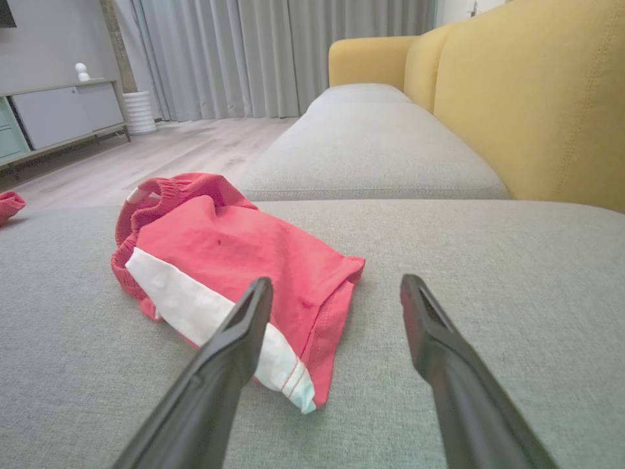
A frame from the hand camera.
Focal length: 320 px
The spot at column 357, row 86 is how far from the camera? It's about 220.3 cm away.
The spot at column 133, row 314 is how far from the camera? It's about 24.7 cm away.
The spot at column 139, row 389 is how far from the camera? It's about 19.1 cm away.
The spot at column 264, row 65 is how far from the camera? It's about 352.0 cm away.
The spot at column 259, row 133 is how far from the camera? It's about 293.3 cm away.
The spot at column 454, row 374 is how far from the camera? It's about 6.7 cm away.
